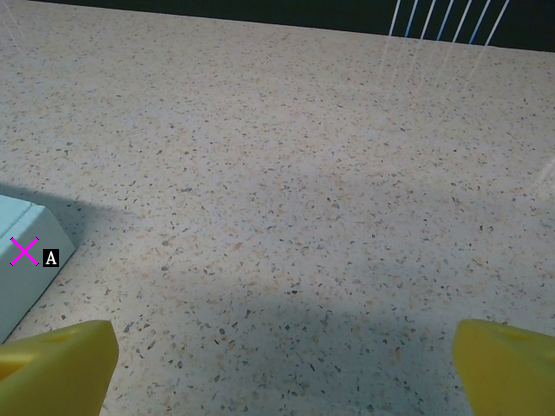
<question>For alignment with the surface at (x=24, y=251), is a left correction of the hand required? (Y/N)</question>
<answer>Y.</answer>
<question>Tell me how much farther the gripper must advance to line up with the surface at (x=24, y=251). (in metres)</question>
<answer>Around 0.067 m.</answer>
